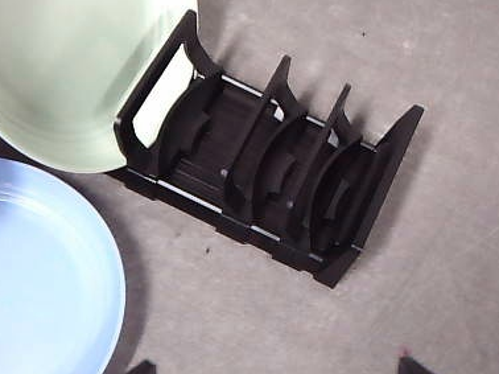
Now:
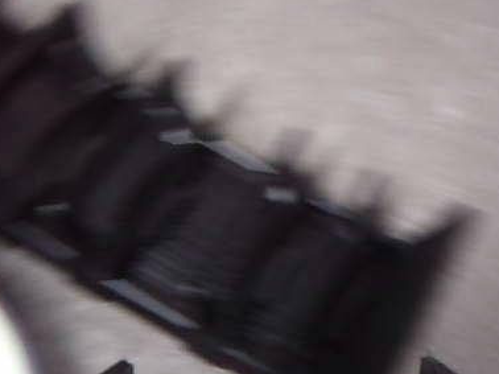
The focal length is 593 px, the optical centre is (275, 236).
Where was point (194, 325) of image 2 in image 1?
[226, 212]
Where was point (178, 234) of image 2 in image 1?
[206, 151]
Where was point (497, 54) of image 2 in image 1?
out of view
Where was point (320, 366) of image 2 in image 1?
[319, 237]
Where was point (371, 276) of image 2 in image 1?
[353, 172]
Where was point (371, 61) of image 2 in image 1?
[343, 9]
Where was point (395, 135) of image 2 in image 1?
[365, 67]
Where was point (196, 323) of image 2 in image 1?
[227, 209]
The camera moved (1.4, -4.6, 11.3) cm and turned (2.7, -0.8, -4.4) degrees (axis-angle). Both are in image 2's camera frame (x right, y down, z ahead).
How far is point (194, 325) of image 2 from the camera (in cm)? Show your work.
In image 1: (226, 212)
Lens distortion: small
With the camera's turn undone = (226, 212) rotated by (-2.7, 0.8, 4.4) degrees = (235, 237)
Shift in y = 237 - 325 = -88 px
Pixels from centre = 237 - 236 = 1 px
Depth = (focal length * move down - pixels from centre * move ahead) / shift = (593 * (-4.6) - 1 * 11.3) / (-88) = (-2727.8 - 11.3) / (-88) = -2739.1 / (-88) = 31.1 cm
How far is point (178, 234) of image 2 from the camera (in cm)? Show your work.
In image 1: (206, 151)
Lens distortion: small
With the camera's turn undone = (206, 151) rotated by (-2.7, 0.8, 4.4) degrees = (220, 175)
Shift in y = 175 - 234 = -59 px
Pixels from centre = 175 - 236 = -61 px
Depth = (focal length * move down - pixels from centre * move ahead) / shift = (593 * (-4.6) - (-61) * 11.3) / (-59) = (-2727.8 - (-689.3)) / (-59) = -2038.5 / (-59) = 34.6 cm
